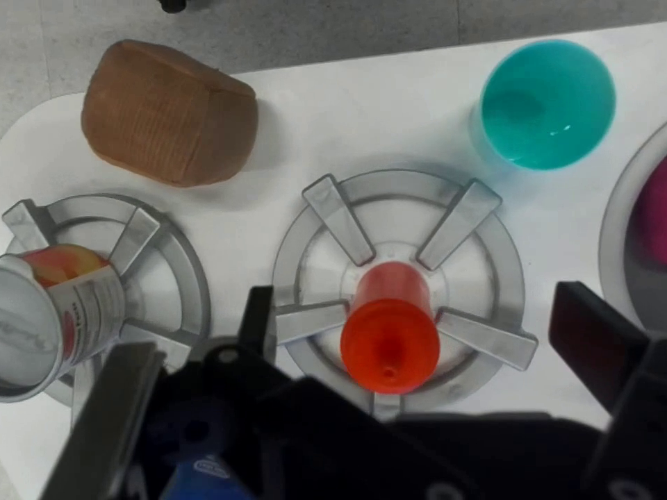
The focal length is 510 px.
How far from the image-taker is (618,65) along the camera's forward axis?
25.3 centimetres

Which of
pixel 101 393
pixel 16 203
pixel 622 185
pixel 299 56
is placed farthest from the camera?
pixel 299 56

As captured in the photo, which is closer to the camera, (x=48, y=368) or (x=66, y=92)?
(x=48, y=368)

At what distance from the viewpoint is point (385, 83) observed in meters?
0.267

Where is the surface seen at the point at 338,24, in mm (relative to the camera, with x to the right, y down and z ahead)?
(7, -316, 714)

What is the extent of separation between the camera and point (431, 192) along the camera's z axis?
0.263 m

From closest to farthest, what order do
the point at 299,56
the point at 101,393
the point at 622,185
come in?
the point at 101,393, the point at 622,185, the point at 299,56

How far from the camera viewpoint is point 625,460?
72 mm

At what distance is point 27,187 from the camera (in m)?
0.306

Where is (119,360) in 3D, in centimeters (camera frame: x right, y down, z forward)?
(-4.4, 2.3, 10.4)

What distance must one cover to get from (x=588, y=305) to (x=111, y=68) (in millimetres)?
205

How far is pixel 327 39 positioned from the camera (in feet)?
2.355

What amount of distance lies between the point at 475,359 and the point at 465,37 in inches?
21.88

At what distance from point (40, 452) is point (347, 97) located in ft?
0.962

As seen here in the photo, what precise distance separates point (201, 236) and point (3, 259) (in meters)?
0.099

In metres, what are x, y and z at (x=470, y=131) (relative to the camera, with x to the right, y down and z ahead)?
(0.071, -0.061, 0.265)

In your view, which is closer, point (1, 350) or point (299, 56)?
point (1, 350)

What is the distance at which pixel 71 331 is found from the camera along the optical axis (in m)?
0.229

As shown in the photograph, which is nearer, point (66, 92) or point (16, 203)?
point (16, 203)

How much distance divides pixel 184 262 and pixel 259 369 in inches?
7.56

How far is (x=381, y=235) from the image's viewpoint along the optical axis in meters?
0.272

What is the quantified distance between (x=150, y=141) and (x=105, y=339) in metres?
0.111

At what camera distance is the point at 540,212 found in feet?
0.870
